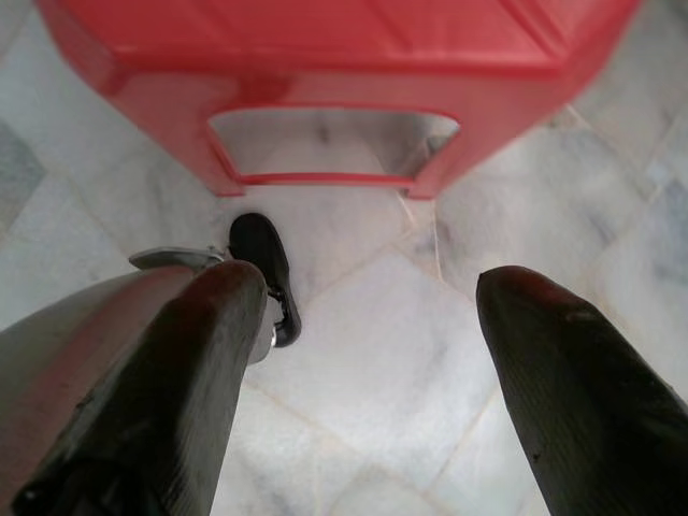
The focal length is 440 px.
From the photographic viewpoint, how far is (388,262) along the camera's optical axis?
62.8cm

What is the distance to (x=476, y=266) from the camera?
643mm

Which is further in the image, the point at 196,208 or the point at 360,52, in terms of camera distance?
the point at 196,208

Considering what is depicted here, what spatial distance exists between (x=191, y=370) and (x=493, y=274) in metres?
0.07

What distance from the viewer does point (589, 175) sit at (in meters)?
0.63

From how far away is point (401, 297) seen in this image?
0.64 meters

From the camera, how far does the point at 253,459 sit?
0.66m

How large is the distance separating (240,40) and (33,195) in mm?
572

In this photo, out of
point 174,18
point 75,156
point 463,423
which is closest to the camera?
point 174,18

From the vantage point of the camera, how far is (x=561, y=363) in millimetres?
67

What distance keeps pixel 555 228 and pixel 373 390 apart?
0.36 m

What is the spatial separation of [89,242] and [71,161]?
111mm

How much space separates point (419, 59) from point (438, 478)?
0.68 metres

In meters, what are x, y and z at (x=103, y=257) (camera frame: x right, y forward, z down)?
(-0.329, 0.615, 0.004)

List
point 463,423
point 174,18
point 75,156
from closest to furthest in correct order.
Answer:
point 174,18 → point 75,156 → point 463,423

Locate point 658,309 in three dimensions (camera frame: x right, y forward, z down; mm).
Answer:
(486, 659, 82)

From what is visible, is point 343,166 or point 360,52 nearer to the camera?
point 360,52

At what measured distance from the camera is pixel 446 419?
26.40 inches

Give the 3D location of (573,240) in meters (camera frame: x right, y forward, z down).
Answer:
(0.346, 0.641, -0.021)

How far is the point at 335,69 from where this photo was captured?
174 millimetres

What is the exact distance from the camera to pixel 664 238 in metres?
0.65

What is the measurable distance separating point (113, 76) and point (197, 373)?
6.49 inches

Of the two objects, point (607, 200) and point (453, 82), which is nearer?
point (453, 82)
